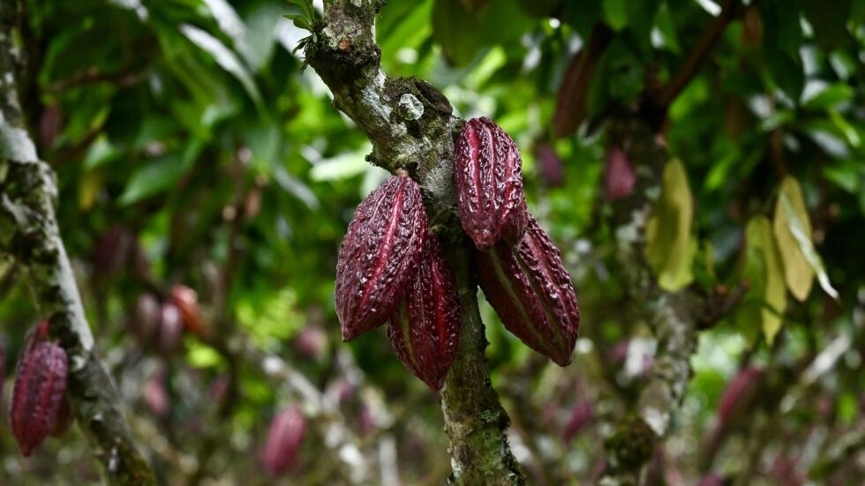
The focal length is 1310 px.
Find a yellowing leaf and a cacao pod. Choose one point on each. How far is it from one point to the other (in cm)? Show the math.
Yellowing leaf: pixel (673, 231), depth ~ 215.2 cm
Cacao pod: pixel (379, 255), depth ~ 132.7 cm
Offset in the image plane ~ 44.8 cm
Depth offset = 215.2 - 132.7 = 82.5 cm
Distance = sqrt(offset in the image plane**2 + depth offset**2) = sqrt(44.8**2 + 82.5**2) = 93.9 cm
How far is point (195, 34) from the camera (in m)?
2.377
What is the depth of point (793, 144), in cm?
258.1
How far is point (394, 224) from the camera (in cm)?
133.1
